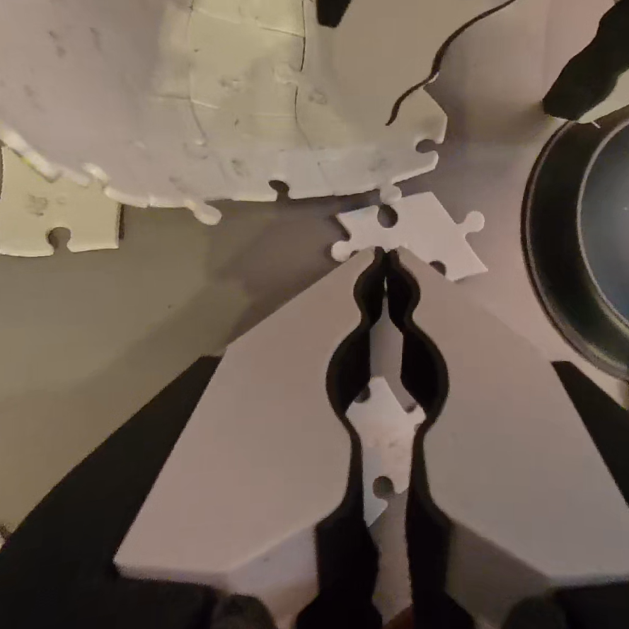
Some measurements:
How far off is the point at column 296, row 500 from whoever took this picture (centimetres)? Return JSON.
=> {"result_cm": 7.3}
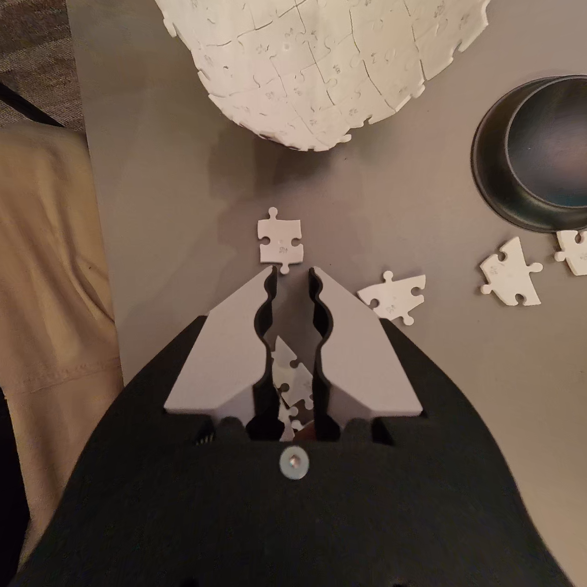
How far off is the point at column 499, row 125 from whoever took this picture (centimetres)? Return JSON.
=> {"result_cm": 14.0}
